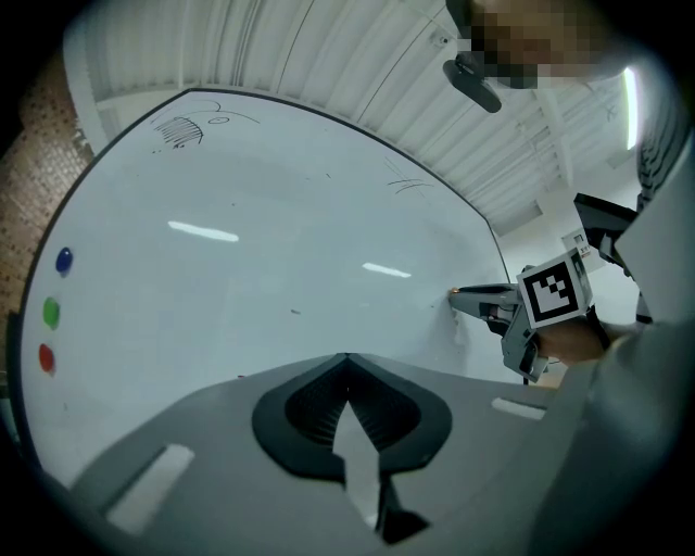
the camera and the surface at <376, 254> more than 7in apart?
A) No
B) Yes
B)
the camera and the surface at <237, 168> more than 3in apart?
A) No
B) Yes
B)
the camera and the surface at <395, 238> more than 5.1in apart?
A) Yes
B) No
A)
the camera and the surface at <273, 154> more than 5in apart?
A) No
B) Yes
B)
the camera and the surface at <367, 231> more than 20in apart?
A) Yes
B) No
B)
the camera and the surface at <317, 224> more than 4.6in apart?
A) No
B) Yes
B)
